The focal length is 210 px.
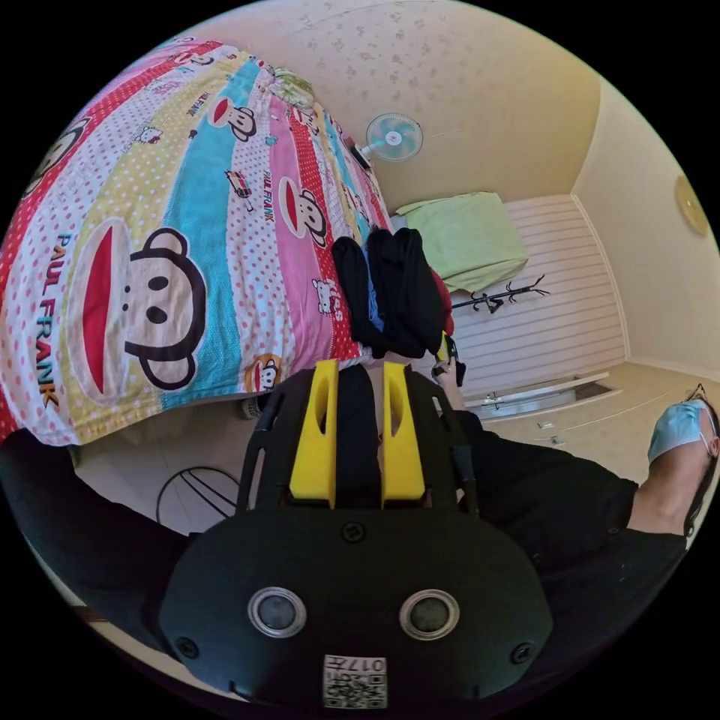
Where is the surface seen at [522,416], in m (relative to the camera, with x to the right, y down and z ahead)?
(1.307, 0.406, 1.419)

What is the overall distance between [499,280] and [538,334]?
2.574ft

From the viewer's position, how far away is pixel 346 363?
511 mm

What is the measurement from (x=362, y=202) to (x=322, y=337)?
0.886m

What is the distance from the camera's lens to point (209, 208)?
0.705 ft

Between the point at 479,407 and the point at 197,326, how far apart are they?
198.4 cm

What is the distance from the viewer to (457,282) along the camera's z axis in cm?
199.7

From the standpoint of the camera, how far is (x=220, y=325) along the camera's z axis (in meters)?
0.225

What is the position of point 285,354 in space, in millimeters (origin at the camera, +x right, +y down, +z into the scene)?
(-125, -20, 326)

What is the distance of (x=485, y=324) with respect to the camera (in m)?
2.187

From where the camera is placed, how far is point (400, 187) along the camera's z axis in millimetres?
1634

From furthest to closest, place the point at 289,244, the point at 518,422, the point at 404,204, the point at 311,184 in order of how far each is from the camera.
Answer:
the point at 404,204
the point at 518,422
the point at 311,184
the point at 289,244

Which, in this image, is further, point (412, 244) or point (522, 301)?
point (522, 301)

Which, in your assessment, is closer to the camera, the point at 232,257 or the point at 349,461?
the point at 232,257

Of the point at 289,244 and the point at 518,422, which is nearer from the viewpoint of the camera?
the point at 289,244

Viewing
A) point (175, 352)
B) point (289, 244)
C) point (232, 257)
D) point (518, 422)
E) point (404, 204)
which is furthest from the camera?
point (404, 204)

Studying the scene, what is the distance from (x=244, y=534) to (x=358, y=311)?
0.506 m

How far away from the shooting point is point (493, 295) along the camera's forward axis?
1.983m

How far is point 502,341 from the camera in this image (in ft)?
7.022

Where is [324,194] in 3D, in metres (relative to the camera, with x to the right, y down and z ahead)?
(-0.128, -0.566, 0.551)

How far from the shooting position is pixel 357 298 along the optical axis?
0.511m

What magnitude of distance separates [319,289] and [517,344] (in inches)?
98.20

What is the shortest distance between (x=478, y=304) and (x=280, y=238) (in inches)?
93.40
